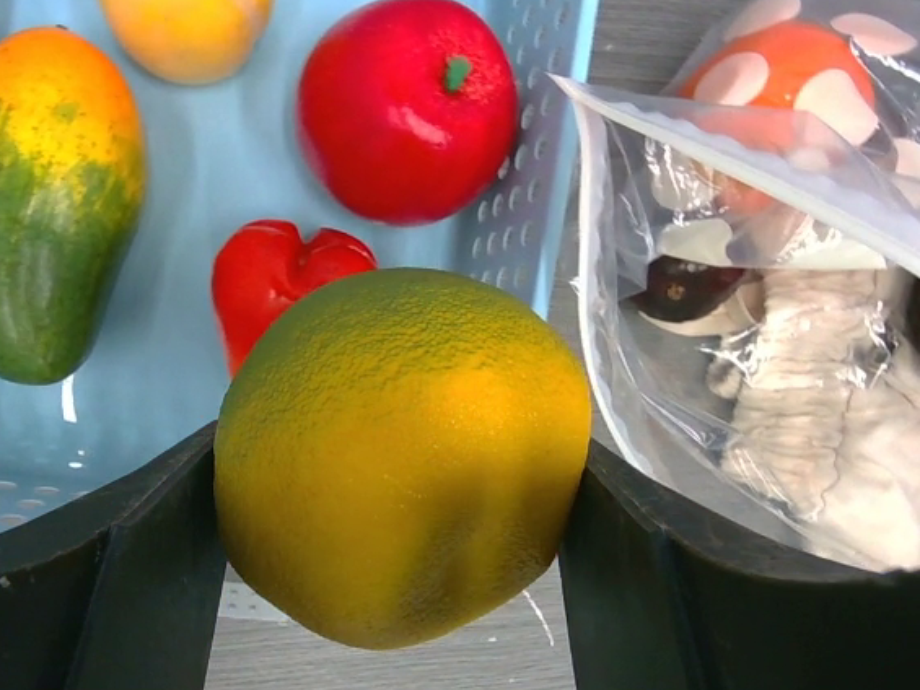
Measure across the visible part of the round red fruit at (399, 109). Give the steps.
Physical size ≈ 7.5 cm
Edge pixels: (298, 109), (516, 109)
Size in pixels = 516 - 298 = 218 px
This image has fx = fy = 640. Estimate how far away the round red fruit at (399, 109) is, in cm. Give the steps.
Depth = focal length · physical size / size in pixels = 640 · 7.5 / 218 = 22.0 cm
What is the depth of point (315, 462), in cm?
9.8
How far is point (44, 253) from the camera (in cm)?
19.3
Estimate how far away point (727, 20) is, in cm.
27.5
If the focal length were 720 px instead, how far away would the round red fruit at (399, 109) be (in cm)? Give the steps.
Depth = focal length · physical size / size in pixels = 720 · 7.5 / 218 = 24.8 cm
